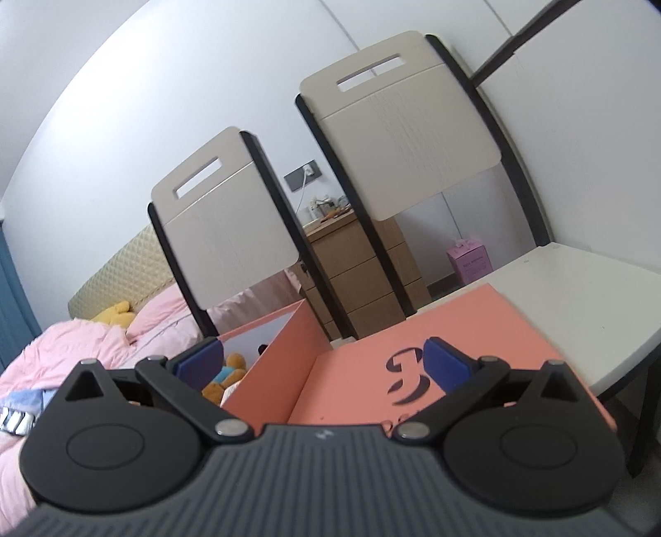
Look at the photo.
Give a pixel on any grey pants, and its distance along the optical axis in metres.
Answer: I can't find the grey pants in this picture.
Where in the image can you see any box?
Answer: (285, 355)
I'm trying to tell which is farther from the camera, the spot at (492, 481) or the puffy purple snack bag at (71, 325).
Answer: No puffy purple snack bag in view, so I can't say.
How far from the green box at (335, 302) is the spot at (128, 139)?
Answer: I can't see the green box here.
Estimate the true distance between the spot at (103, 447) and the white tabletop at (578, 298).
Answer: 0.457 metres
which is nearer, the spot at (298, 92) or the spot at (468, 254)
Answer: the spot at (468, 254)
